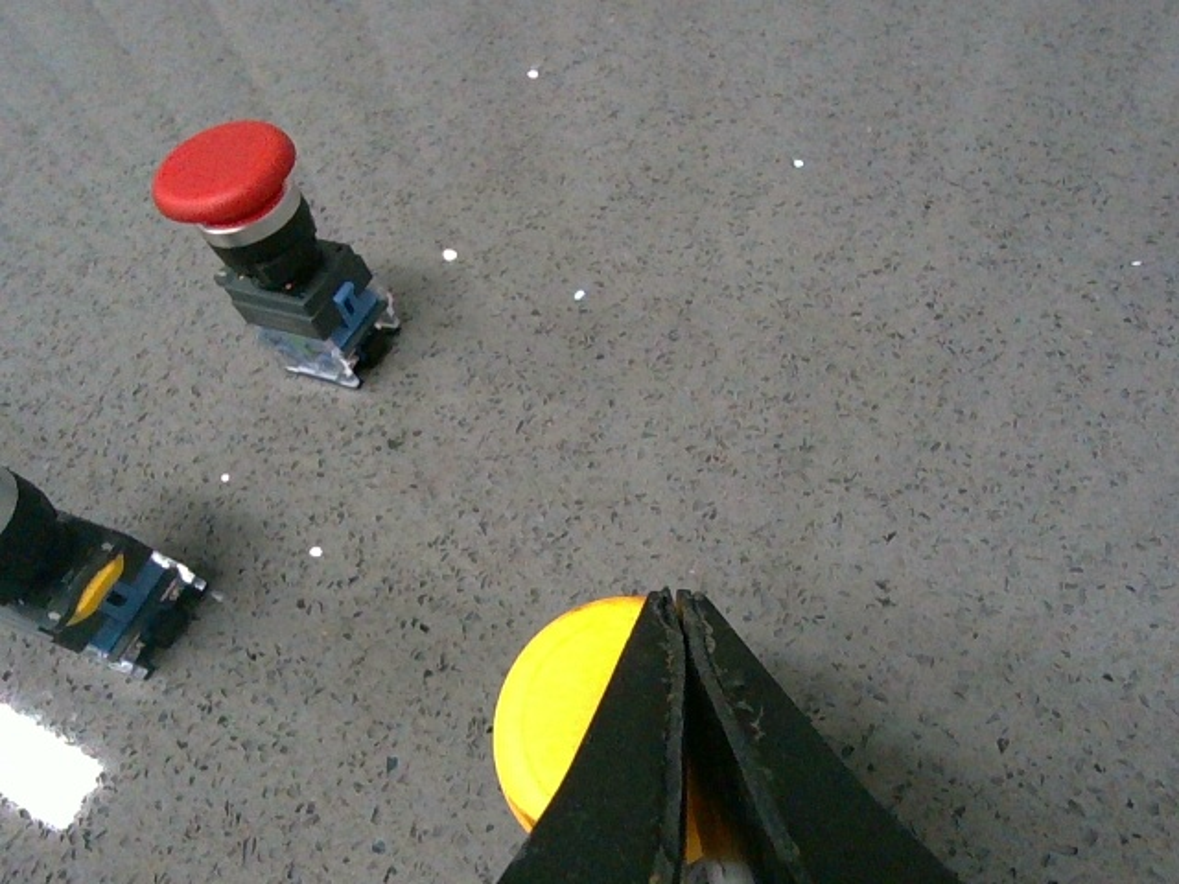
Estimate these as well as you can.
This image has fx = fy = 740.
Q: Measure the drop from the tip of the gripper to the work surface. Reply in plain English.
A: The fingertips are 3 inches off the work surface.
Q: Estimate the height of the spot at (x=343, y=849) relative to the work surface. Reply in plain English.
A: Relative to the work surface, the height of the spot at (x=343, y=849) is 0 inches.
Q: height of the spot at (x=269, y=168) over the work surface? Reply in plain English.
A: Measured up from the work surface, the spot at (x=269, y=168) is at 3 inches.
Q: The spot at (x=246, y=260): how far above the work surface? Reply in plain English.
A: Relative to the work surface, the height of the spot at (x=246, y=260) is 2 inches.
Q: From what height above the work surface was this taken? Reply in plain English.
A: The camera is 7 inches above the work surface.
